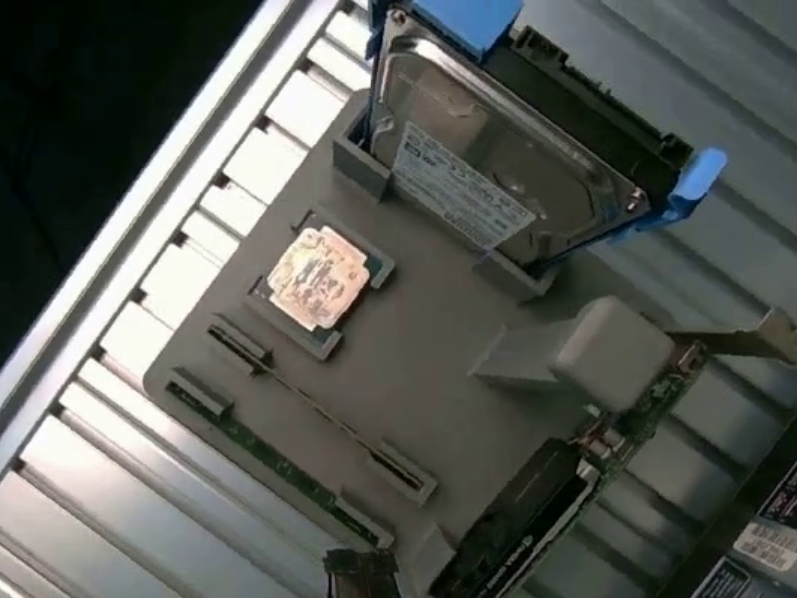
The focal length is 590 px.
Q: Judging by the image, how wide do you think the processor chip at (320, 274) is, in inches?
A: Approximately 1.8 in
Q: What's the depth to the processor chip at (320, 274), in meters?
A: Approximately 0.308 m
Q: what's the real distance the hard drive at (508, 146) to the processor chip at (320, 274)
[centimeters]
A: Approximately 13.4 cm
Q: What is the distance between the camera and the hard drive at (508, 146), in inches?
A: Approximately 7.5 in
